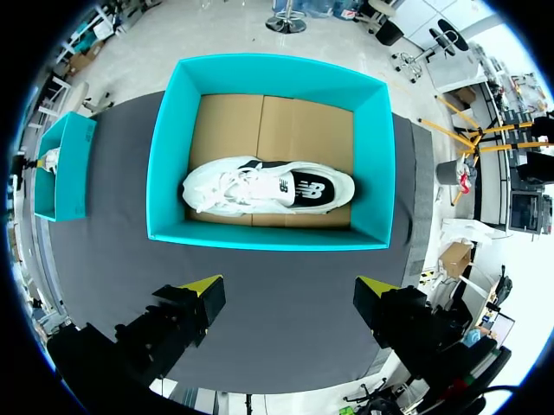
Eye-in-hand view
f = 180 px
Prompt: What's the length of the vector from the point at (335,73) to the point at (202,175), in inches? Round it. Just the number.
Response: 11

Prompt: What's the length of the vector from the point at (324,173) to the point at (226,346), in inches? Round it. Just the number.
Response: 20

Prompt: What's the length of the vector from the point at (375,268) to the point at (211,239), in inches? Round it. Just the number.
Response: 15

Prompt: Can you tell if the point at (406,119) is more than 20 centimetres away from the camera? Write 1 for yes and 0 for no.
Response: 1

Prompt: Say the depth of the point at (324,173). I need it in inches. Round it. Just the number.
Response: 11

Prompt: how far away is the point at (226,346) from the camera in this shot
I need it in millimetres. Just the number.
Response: 377

